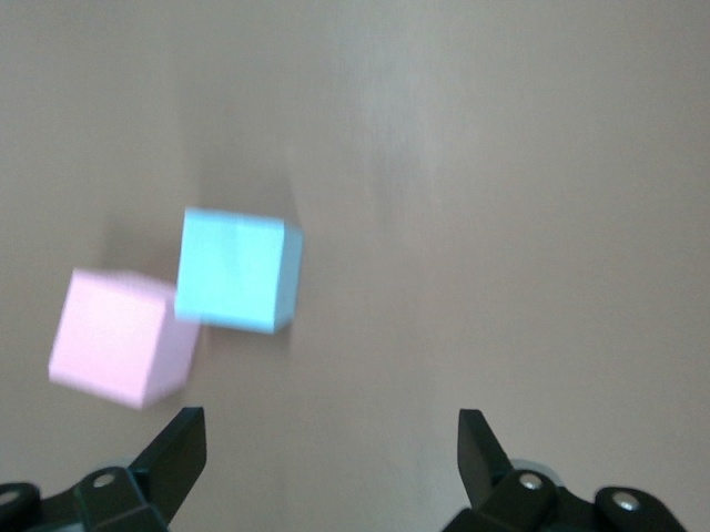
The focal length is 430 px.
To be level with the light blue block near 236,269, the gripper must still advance 8.6 cm.
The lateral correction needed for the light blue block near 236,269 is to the left.
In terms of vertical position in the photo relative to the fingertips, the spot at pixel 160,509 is further down.
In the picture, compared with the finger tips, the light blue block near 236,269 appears higher.
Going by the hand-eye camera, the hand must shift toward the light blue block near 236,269 up.
